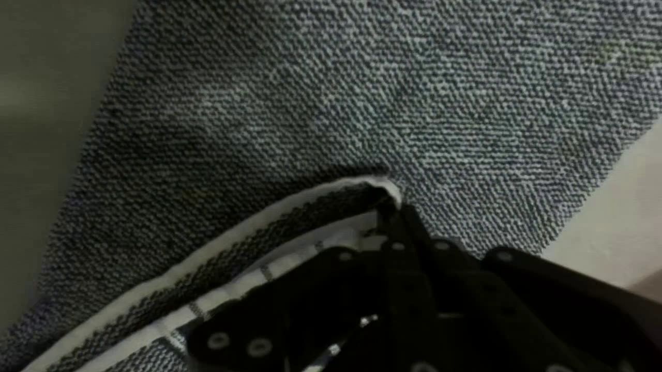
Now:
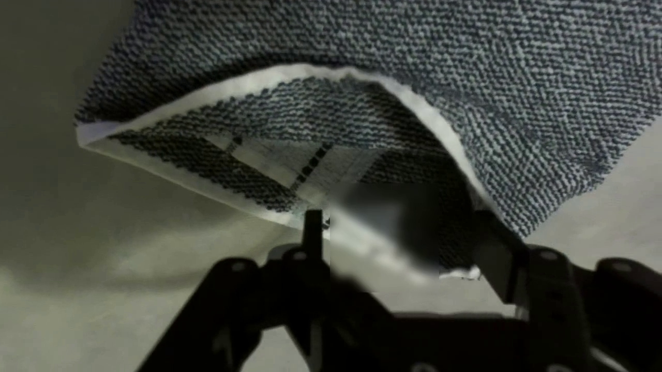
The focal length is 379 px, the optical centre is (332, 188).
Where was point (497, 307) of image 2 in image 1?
out of view
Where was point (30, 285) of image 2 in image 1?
out of view
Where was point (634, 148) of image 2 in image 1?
hidden
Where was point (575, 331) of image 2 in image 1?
on the gripper
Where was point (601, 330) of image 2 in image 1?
on the gripper
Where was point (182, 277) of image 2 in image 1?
out of view
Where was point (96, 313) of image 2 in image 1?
out of view
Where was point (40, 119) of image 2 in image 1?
out of view
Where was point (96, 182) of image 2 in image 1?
out of view
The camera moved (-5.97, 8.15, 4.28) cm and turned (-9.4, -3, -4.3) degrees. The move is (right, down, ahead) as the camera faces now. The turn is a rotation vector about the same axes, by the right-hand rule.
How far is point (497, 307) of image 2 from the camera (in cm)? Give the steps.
Same point in image 1: out of view, so can't triangulate
Depth ≈ 30.0 cm
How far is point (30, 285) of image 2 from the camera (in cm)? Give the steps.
Same point in image 1: out of view, so can't triangulate
Depth ≈ 24.8 cm
